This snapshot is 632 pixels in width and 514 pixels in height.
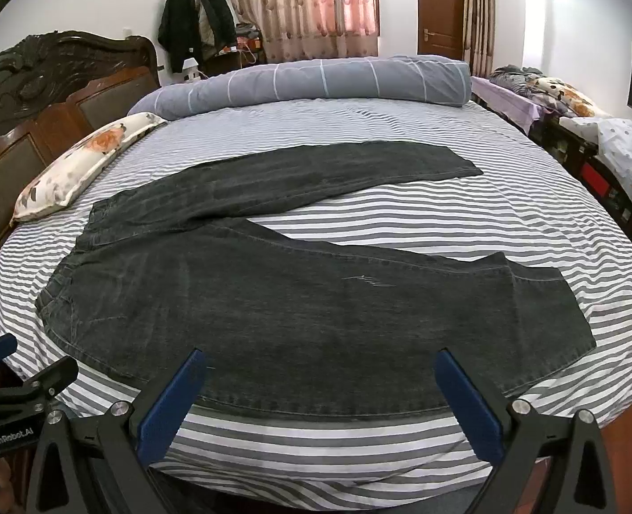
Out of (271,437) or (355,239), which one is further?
(355,239)

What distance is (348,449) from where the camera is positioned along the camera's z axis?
0.195 meters

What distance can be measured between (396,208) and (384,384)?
0.820 feet

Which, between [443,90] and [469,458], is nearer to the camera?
[469,458]

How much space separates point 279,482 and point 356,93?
1152 millimetres

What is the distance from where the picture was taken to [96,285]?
0.306 m

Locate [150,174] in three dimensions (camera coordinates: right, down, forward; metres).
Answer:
(-0.396, -0.201, 0.552)

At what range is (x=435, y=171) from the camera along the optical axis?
1.547ft

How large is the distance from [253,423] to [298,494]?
0.108 metres

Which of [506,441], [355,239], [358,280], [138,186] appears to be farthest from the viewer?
[138,186]

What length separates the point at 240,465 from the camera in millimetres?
192

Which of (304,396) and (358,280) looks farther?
(358,280)

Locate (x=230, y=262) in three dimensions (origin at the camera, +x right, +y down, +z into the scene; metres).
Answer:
(-0.105, 0.006, 0.327)

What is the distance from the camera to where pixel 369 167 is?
0.474 m

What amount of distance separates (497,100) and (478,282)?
259.0 cm

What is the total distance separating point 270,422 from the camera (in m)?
0.213

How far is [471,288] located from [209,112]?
1130mm

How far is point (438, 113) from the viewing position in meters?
0.816

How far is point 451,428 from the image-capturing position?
0.190 meters

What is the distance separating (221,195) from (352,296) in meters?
0.288

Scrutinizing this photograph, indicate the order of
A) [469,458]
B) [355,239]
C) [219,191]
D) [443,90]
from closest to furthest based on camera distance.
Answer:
[469,458] → [355,239] → [219,191] → [443,90]

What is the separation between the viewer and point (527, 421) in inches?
1.98

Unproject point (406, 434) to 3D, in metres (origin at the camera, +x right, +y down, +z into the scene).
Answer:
(0.080, 0.157, 0.196)
